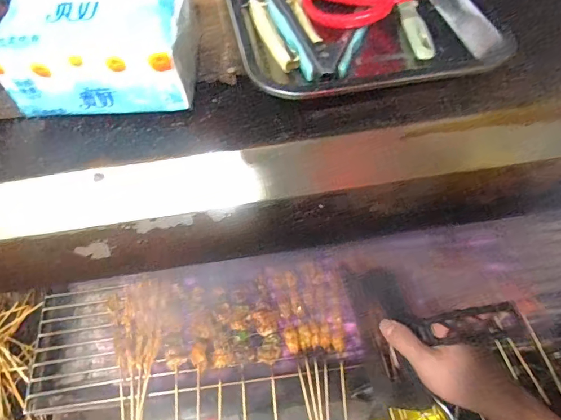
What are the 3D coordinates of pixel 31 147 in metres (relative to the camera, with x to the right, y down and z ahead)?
(-0.197, -0.050, 0.319)

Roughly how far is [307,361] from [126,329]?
0.291 meters

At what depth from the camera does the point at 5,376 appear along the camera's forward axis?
0.887m

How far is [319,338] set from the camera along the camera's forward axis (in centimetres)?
64.2

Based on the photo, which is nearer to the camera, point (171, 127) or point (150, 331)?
point (171, 127)

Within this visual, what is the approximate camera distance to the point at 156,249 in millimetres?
338

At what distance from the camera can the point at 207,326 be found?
0.648m

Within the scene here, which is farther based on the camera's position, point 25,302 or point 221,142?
point 25,302

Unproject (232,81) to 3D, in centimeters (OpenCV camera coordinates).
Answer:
(-4.1, -10.6, 35.1)

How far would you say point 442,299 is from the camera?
2.237 ft

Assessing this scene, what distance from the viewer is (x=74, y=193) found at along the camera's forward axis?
0.329 meters

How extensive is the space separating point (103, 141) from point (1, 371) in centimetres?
85.9

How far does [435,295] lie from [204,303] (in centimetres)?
37.6

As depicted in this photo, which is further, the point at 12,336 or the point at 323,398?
the point at 12,336

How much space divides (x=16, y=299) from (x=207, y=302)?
24.44 inches

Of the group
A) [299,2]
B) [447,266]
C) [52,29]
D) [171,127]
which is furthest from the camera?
[447,266]

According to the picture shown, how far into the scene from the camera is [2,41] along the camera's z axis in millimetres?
274

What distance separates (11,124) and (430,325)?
0.407m

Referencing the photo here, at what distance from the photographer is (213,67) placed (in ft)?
1.150

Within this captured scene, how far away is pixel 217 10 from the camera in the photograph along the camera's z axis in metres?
0.409

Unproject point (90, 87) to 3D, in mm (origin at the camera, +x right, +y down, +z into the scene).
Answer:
(-138, -88, 297)

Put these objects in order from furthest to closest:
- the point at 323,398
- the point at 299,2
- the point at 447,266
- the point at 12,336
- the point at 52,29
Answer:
the point at 12,336, the point at 447,266, the point at 323,398, the point at 299,2, the point at 52,29

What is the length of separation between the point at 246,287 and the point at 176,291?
4.67 inches
